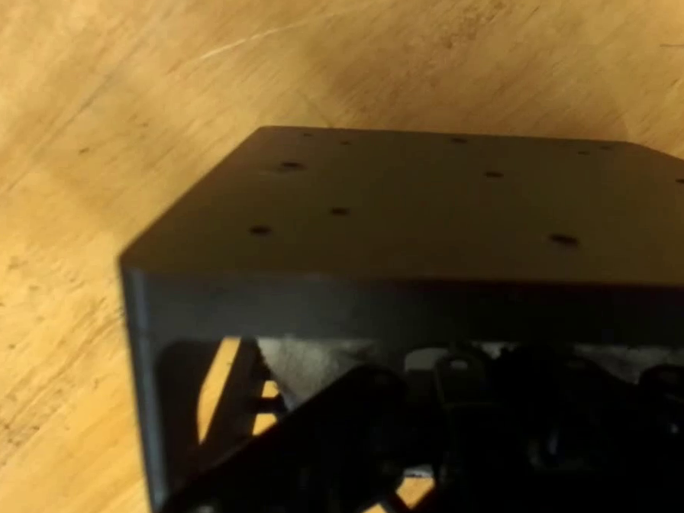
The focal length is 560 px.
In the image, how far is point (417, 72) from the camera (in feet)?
0.640

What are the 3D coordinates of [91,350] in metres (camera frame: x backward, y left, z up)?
(-0.237, 0.102, -0.039)

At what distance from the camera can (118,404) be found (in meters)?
0.245

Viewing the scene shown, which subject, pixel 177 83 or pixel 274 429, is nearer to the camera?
pixel 274 429

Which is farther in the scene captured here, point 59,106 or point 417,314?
point 59,106

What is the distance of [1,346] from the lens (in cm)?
23.7

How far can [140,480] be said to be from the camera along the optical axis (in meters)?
0.259

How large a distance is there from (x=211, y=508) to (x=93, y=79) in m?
0.164

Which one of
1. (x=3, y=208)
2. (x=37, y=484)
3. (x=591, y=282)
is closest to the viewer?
(x=591, y=282)

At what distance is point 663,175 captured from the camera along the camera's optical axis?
157 mm

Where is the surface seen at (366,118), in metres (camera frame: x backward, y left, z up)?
(-0.201, -0.009, 0.049)

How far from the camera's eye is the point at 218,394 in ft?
0.793

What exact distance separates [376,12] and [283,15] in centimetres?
3.1

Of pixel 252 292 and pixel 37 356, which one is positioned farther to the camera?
pixel 37 356

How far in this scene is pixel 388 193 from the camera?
12.7cm

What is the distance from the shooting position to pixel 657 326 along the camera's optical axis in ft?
0.280

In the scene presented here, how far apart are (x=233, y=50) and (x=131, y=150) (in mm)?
52

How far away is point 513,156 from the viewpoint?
0.558ft

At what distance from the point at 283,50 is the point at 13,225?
12.0 cm

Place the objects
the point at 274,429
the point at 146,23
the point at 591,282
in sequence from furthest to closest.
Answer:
the point at 146,23 > the point at 274,429 > the point at 591,282

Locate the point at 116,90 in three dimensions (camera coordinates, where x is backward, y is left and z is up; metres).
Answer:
(-0.200, 0.077, 0.057)

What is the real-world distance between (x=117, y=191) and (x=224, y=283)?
14.6 cm

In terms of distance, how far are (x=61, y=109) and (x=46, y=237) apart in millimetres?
49
